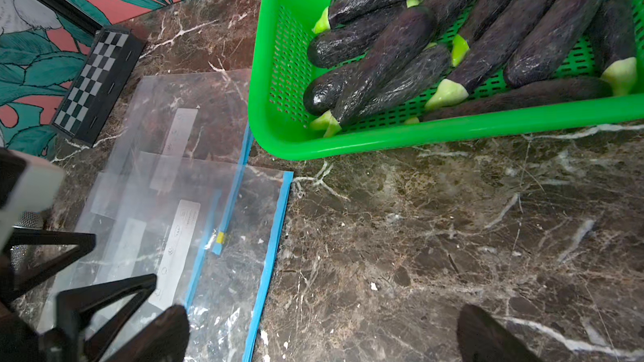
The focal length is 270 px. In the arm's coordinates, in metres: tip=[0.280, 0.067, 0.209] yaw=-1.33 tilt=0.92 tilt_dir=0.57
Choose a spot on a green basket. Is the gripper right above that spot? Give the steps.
Green basket: pixel (460, 134)
Where the gripper would land: (400, 296)
Offset right in the picture: about 0.066 m
Offset up in the picture: about 0.105 m
Picture right, in the arm's axes = (cos(yaw), sin(yaw)) = (cos(-1.33), sin(-1.33)) = (0.238, -0.971)
Picture up, in the arm's axes = (-sin(yaw), cos(yaw)) = (0.971, 0.238)
Move = offset right * picture right + offset up * picture up = 0.066 * (0.238, -0.971) + 0.105 * (0.971, 0.238) = (0.118, -0.039) m
Goal = tip + move = (0.280, 0.067) + (0.118, -0.039) = (0.398, 0.028) m
Distance to move = sqrt(0.118^2 + (-0.039)^2) = 0.124 m
Lined up (within 0.02 m)? 0.124 >= 0.02, so no
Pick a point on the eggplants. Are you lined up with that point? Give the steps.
Eggplants: pixel (502, 35)
Where the gripper would land: (400, 296)
Offset right in the picture: about 0.125 m
Offset up in the picture: about 0.219 m
Picture right, in the arm's axes = (cos(yaw), sin(yaw)) = (cos(-1.33), sin(-1.33)) = (0.238, -0.971)
Picture up, in the arm's axes = (-sin(yaw), cos(yaw)) = (0.971, 0.238)
Move = offset right * picture right + offset up * picture up = 0.125 * (0.238, -0.971) + 0.219 * (0.971, 0.238) = (0.242, -0.069) m
Goal = tip + move = (0.280, 0.067) + (0.242, -0.069) = (0.522, -0.002) m
Distance to move = sqrt(0.242^2 + (-0.069)^2) = 0.252 m
Lined up (within 0.02 m)? 0.252 >= 0.02, so no
